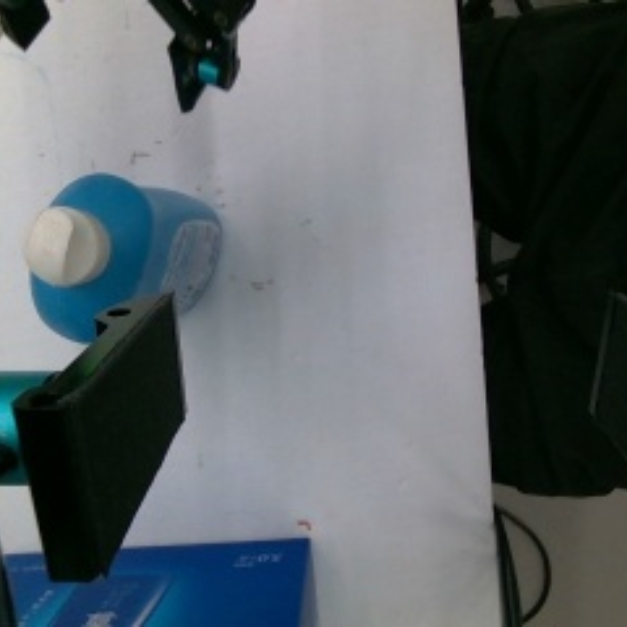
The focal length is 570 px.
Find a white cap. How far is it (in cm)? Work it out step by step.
Position in the image: (69, 246)
Edges: (54, 282), (82, 212)
Apparent span = √((82 - 54)² + (282 - 212)²) = 75 px
True span ≈ 3.1 cm
Distance from the camera = focal length · true span / apparent span = 570 · 3.1 / 75 = 23.6 cm
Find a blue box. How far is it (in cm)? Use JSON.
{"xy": [241, 581], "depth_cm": 38.5}
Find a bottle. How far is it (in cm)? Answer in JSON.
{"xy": [121, 241], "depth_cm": 25.3}
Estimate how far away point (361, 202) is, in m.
0.420
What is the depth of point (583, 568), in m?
1.115
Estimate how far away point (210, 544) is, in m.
0.441
